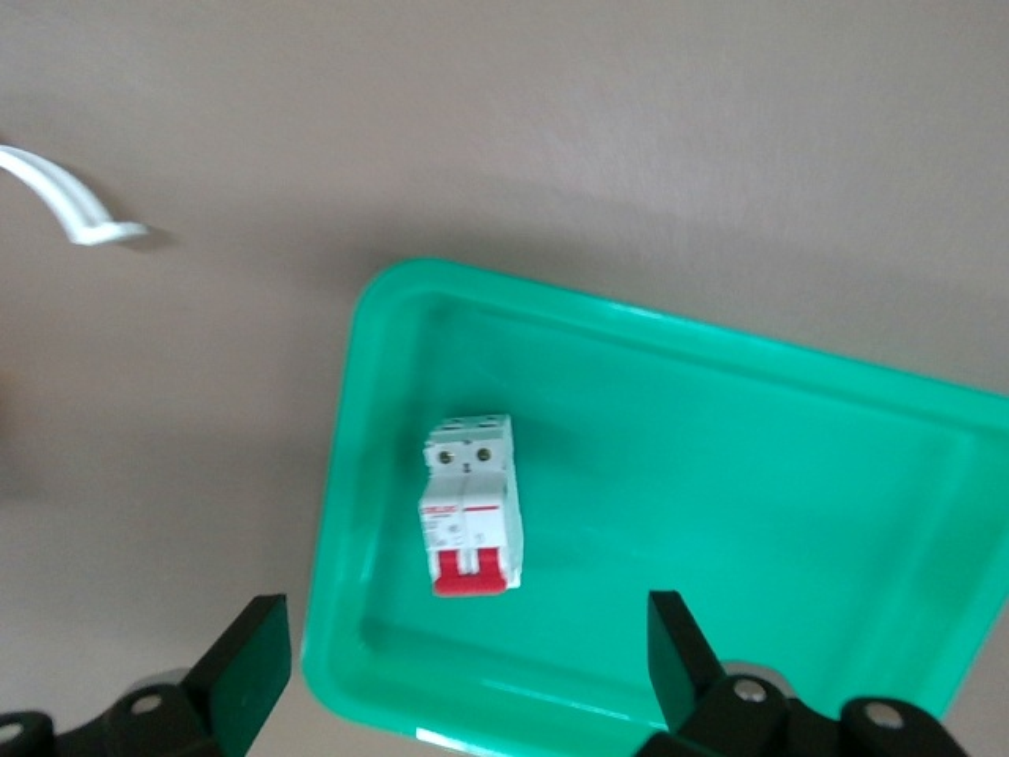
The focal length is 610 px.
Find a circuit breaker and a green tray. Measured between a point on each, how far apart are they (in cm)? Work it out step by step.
Circuit breaker: pixel (470, 505), depth ≈ 25.8 cm
Green tray: pixel (662, 331), depth ≈ 27.2 cm
Difference in the image plane ≈ 11.3 cm
Depth difference = 27.2 - 25.8 = 1.4 cm
Straight-line distance = √(difference in the image plane² + depth difference²) = √(11.3² + 1.4²) = 11.4 cm
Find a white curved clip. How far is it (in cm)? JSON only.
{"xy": [63, 204], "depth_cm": 28.4}
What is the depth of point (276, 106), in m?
0.283
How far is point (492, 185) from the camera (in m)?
0.285
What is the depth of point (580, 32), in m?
0.264
